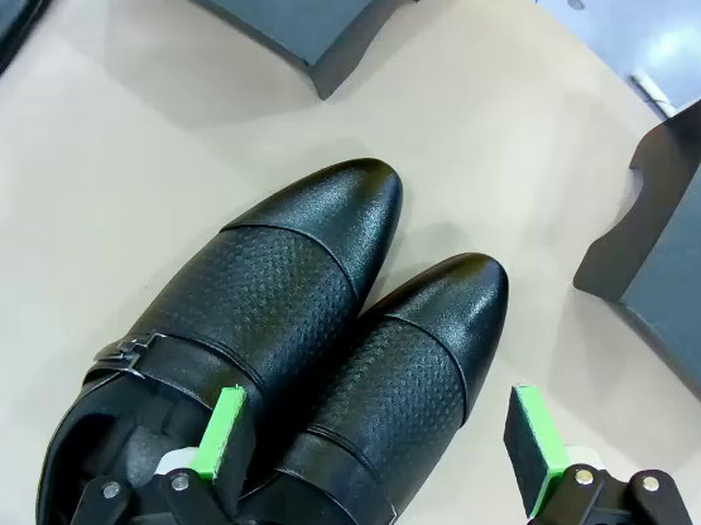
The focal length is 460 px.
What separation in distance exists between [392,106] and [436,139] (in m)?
0.036

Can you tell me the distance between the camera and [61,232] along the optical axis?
9.71 inches

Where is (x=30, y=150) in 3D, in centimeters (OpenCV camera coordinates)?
(-21.7, -7.7, 25.1)

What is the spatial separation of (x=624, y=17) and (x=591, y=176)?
1.659 meters

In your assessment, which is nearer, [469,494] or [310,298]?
[310,298]

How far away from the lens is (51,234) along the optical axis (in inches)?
9.66

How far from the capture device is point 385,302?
0.236m

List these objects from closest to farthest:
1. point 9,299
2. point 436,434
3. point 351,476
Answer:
1. point 351,476
2. point 436,434
3. point 9,299

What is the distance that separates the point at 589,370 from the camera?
0.279m

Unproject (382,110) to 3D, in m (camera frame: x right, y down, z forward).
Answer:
(0.020, -0.099, 0.287)

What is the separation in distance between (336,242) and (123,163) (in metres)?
0.150

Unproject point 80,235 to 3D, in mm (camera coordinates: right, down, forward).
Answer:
(-167, -18, 248)

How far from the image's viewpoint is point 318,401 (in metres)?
0.191

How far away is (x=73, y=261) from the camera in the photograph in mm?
245

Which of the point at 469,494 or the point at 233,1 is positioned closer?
the point at 233,1

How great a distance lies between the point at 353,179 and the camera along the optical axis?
0.777ft

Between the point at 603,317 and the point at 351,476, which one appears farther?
the point at 603,317

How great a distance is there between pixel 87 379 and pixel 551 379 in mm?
270

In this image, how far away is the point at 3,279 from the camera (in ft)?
0.774

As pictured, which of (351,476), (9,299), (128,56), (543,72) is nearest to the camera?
(351,476)

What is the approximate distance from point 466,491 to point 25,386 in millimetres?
286

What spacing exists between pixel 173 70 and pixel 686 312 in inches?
14.21

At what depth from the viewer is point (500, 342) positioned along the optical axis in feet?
0.897
